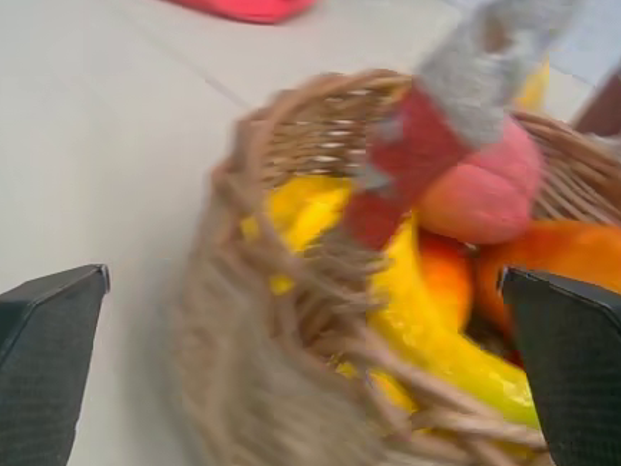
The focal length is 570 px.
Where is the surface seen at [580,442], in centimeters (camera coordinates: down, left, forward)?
(2.9, -3.7, 8.1)

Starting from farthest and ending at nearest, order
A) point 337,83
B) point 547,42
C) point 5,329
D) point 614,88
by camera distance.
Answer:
1. point 614,88
2. point 337,83
3. point 547,42
4. point 5,329

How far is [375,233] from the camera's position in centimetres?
12.3

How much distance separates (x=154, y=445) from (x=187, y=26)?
338mm

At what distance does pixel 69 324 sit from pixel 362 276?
69 millimetres

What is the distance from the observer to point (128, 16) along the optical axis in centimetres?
42.0

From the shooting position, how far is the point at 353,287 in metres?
0.135

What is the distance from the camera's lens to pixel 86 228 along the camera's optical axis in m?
0.261

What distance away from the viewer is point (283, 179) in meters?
0.225

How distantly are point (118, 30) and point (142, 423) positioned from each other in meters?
0.304

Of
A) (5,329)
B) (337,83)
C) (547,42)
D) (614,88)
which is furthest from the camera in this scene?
(614,88)

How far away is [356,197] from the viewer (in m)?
0.118

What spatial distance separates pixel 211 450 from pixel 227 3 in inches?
15.27

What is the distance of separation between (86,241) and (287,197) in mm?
102

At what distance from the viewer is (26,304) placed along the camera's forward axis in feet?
0.229

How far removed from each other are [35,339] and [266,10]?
0.460 metres

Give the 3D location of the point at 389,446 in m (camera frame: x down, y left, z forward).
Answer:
(0.050, -0.018, 0.133)

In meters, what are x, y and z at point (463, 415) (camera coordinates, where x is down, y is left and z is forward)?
(0.041, -0.035, 0.131)

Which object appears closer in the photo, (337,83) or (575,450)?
(575,450)

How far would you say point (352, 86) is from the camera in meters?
0.236

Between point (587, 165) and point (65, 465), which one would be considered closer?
point (65, 465)

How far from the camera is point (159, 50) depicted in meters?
0.397

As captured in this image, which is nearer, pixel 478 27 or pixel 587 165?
pixel 478 27
